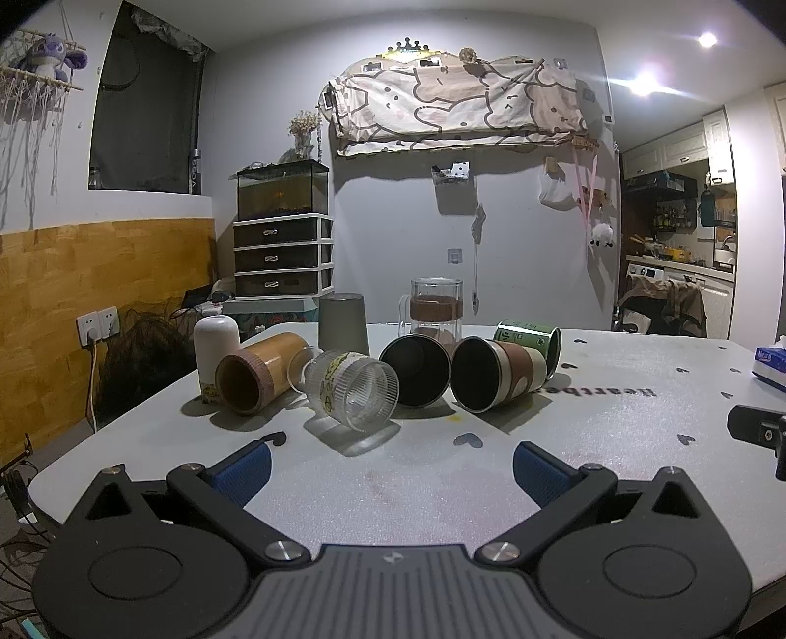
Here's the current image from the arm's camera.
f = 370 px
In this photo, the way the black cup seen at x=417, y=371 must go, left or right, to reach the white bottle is left.
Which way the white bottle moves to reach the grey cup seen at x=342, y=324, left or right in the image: right.
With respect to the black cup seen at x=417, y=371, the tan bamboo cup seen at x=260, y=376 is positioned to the left in the frame.
